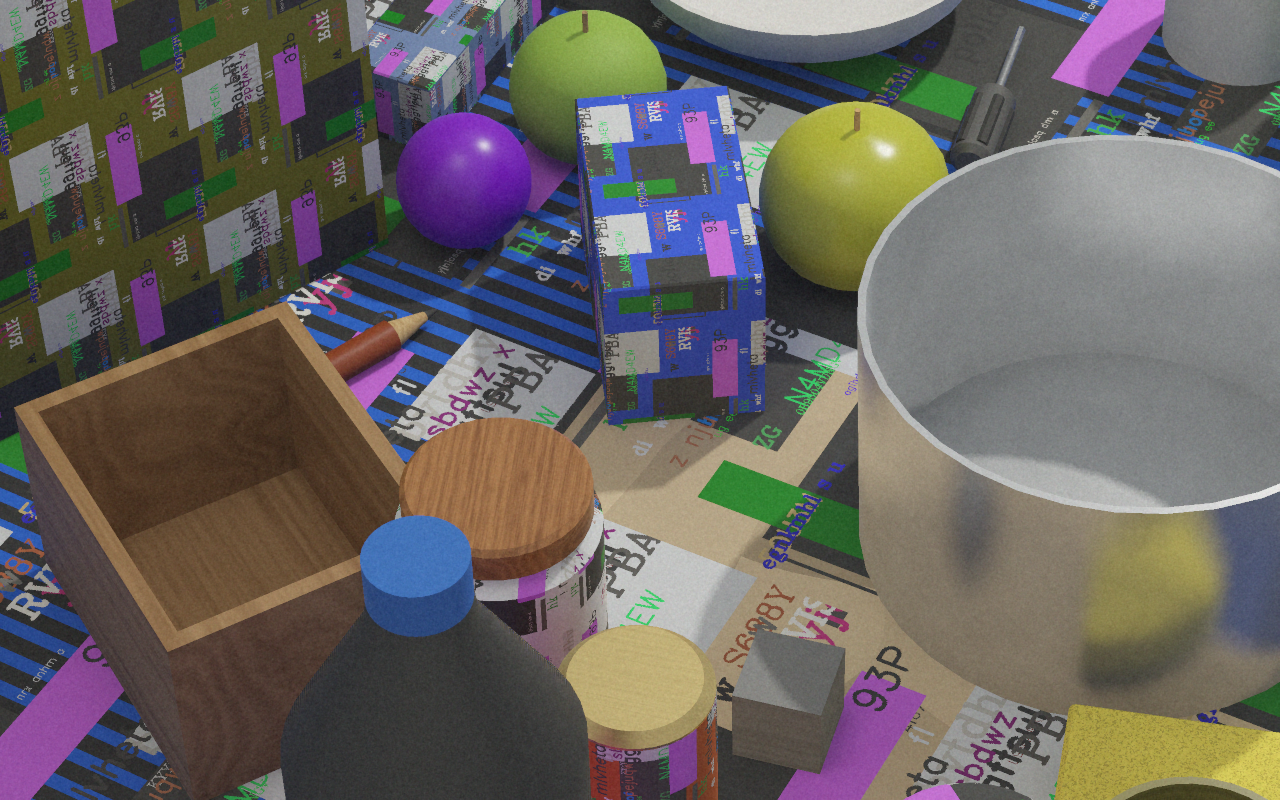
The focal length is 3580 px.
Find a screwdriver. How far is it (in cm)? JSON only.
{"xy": [986, 116], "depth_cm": 153.4}
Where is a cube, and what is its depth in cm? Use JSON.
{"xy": [788, 701], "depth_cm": 128.7}
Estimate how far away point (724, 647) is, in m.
1.350
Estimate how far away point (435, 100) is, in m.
1.538
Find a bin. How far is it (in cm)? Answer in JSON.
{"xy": [212, 530], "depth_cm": 139.5}
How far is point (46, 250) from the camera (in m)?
1.392
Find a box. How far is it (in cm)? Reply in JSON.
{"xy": [671, 255], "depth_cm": 139.5}
